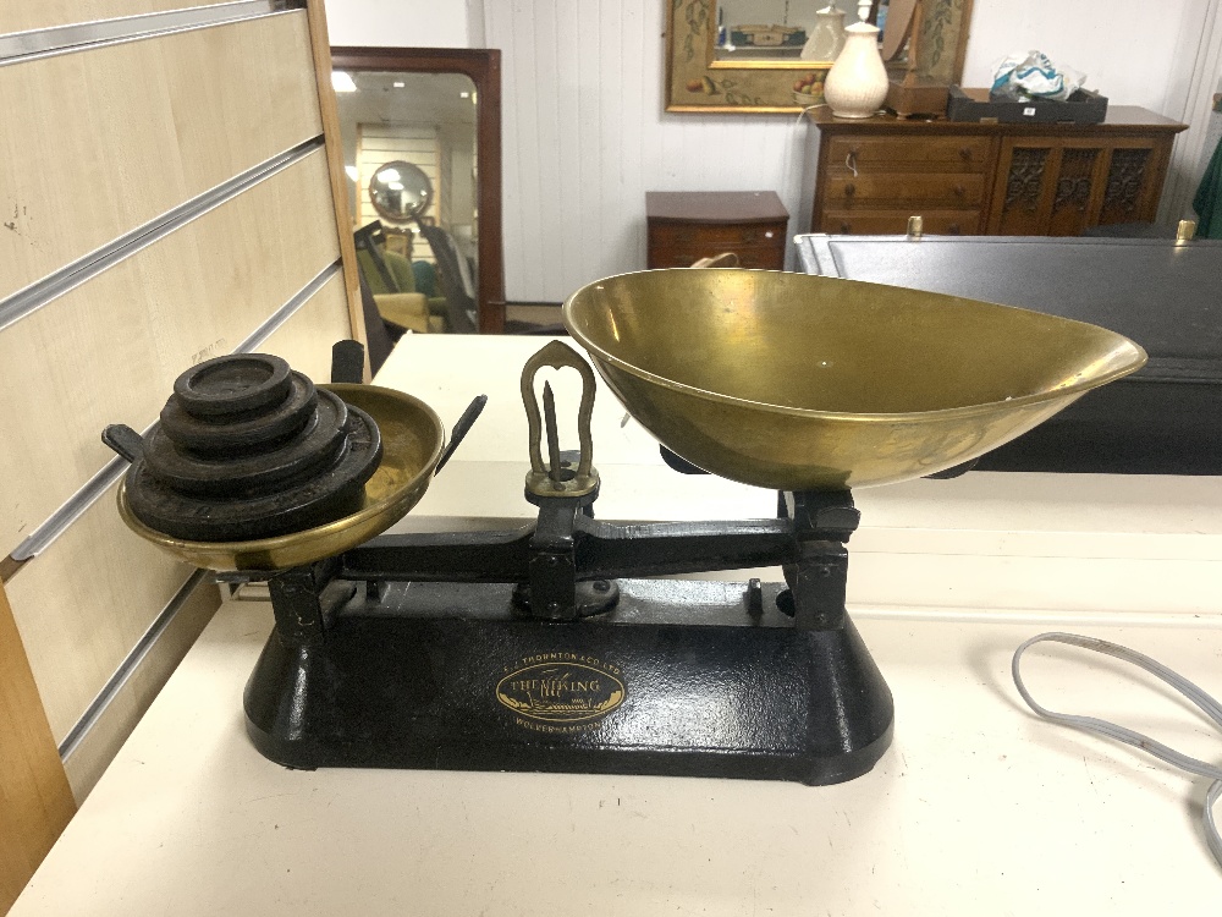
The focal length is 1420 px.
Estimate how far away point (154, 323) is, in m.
0.797
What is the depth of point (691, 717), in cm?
73.2
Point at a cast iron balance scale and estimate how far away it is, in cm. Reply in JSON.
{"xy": [581, 577], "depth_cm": 73.4}
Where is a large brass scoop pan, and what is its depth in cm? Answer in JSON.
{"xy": [829, 372], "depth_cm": 78.2}
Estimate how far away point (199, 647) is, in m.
0.835
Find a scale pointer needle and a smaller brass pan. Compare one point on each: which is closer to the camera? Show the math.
Scale pointer needle: pixel (551, 433), depth ≈ 73.1 cm
Smaller brass pan: pixel (346, 532), depth ≈ 65.7 cm
Comparison: 65.7 < 73.1
Answer: smaller brass pan
